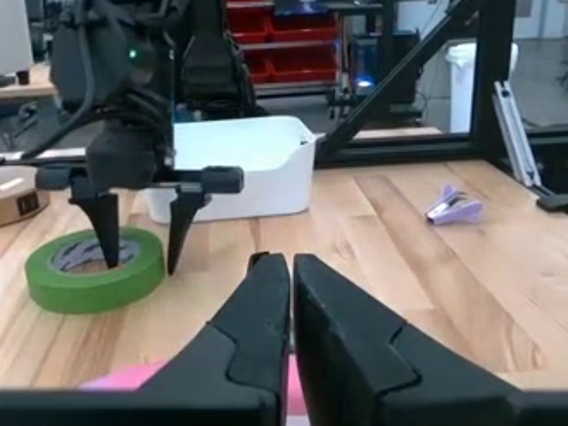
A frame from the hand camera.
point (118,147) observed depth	41.8 centimeters.
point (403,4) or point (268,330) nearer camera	Point (268,330).
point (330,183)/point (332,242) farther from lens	Point (330,183).
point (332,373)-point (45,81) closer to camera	Point (332,373).
